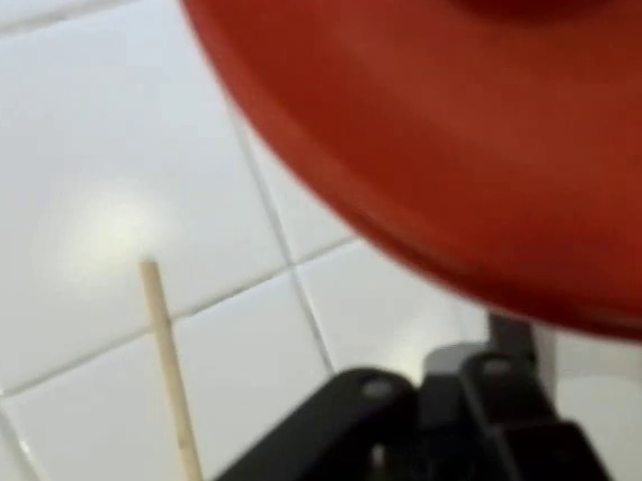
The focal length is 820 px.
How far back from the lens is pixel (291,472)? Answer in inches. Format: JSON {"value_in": 4.0}
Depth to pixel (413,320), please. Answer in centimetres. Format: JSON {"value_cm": 34.9}
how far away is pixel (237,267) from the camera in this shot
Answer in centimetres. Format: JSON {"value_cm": 31.8}
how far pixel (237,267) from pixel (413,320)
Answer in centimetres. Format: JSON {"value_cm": 8.1}
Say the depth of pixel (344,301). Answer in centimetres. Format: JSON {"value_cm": 33.7}
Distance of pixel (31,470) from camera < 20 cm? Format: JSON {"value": false}
